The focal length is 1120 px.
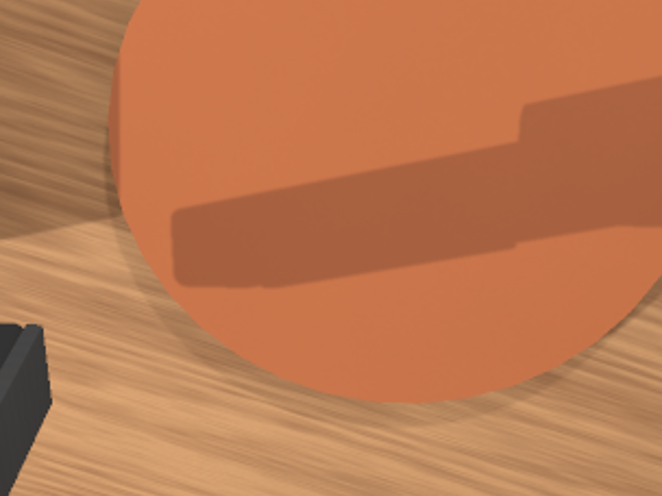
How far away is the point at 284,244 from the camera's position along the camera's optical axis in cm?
16.9

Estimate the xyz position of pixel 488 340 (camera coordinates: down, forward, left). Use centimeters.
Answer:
(1.4, 17.5, -2.5)

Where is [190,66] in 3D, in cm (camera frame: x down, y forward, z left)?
(-2.6, 15.7, 2.0)

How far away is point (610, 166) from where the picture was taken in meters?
0.16

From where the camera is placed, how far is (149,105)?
160mm

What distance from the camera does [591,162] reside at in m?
0.16

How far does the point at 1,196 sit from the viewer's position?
17.3 cm

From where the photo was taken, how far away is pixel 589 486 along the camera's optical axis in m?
0.19

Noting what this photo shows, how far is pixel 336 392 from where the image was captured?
7.13 inches

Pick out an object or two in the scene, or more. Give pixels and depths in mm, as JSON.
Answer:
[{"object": "coaster", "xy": [408, 122], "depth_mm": 159}]

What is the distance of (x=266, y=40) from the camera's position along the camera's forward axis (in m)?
0.15
